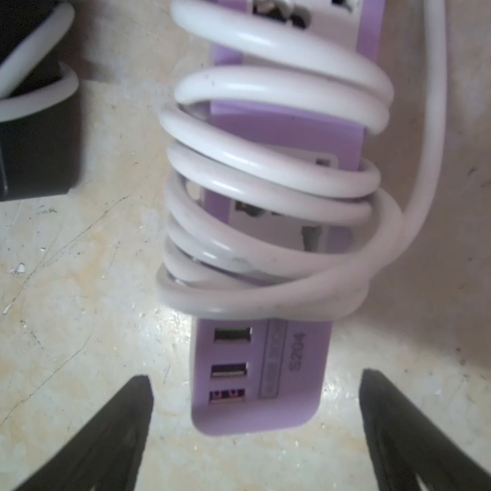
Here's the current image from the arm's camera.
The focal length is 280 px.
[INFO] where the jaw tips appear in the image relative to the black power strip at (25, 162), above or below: Below.
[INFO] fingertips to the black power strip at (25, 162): 14.9 centimeters.
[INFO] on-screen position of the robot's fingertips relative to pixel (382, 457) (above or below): Above.
